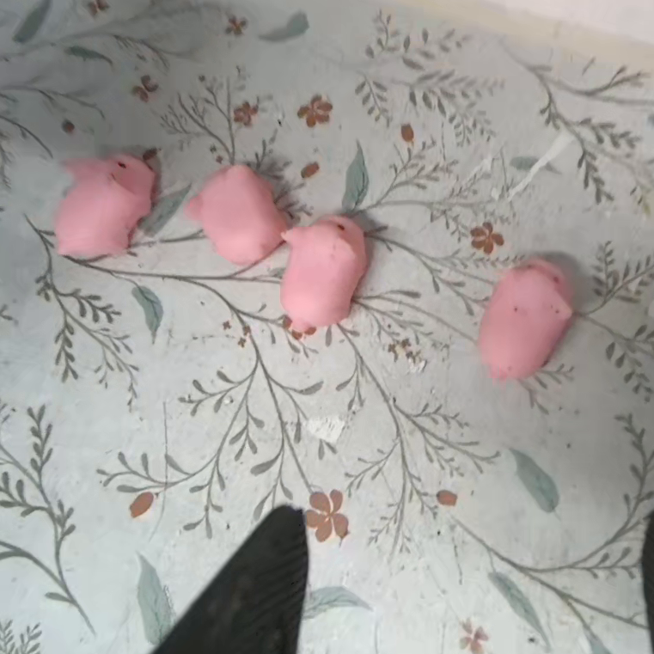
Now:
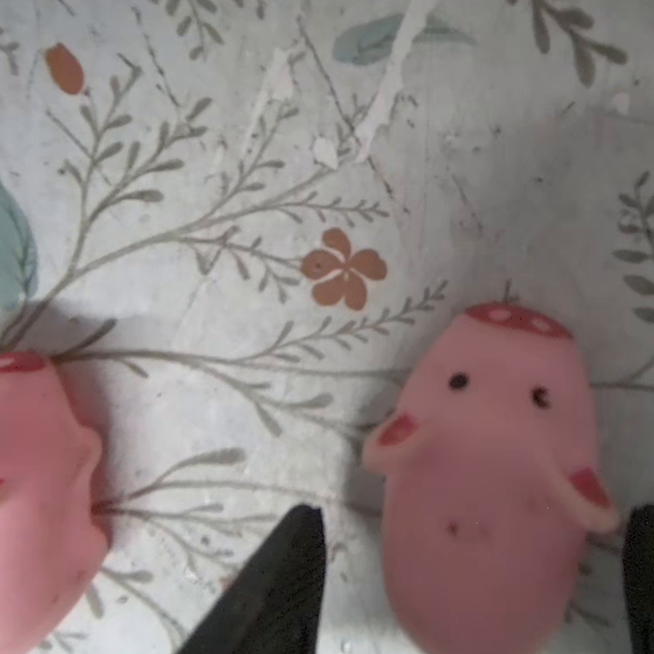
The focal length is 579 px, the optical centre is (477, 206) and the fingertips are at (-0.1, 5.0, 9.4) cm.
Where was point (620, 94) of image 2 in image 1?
[608, 211]
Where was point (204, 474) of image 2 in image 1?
[400, 298]
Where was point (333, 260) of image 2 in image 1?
[484, 233]
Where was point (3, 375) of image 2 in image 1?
[351, 222]
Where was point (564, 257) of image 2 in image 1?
[572, 260]
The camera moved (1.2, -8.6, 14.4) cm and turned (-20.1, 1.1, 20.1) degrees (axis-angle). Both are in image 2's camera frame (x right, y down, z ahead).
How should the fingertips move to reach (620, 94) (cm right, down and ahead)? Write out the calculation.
Same point in image 1: (608, 211)
Lens distortion: small
Without the rotation = (608, 211) rotated by (20.1, -1.1, -20.1) degrees = (562, -44)
Disparity in y = -44 - 94 = -138 px
Pixels from centre = -44 - 206 = -250 px
Depth = (focal length * move down - pixels from centre * move ahead) / disparity = (579 * (-8.6) - (-250) * 14.4) / (-138) = (-4979.4 - (-3600)) / (-138) = -1379.4 / (-138) = 10.0 cm
Right of the camera = (x - centre x) * depth / focal length = (620 - 477) * 10.0 / 579 = 2.5 cm
Down from the camera = (y - centre y) * depth / focal length = (94 - 206) * 10.0 / 579 = -1.9 cm
From the fingertips = (right, down, depth) - fingertips = (2.5, -1.9, 10.0) - (-0.1, 5.0, 9.4) = (2.6, -6.9, 0.6) cm
If I closed now, would that point be between the fingertips? no
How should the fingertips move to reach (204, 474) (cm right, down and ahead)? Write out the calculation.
Same point in image 1: (400, 298)
Lens distortion: small
Without the rotation = (400, 298) rotated by (20.1, -1.1, -20.1) degrees = (390, 120)
Disparity in y = 120 - 474 = -354 px
Pixels from centre = 120 - 206 = -86 px
Depth = (focal length * move down - pixels from centre * move ahead) / disparity = (579 * (-8.6) - (-86) * 14.4) / (-354) = (-4979.4 - (-1238.4)) / (-354) = -3741 / (-354) = 10.6 cm
Right of the camera ~ -5.0 cm
Down from the camera ~ 4.6 cm
From the fingertips = (right, down, depth) - fingertips = (-5.0, 4.6, 10.6) - (-0.1, 5.0, 9.4) = (-4.9, -0.4, 1.2) cm
If I closed now, would that point be between the fingertips? maybe
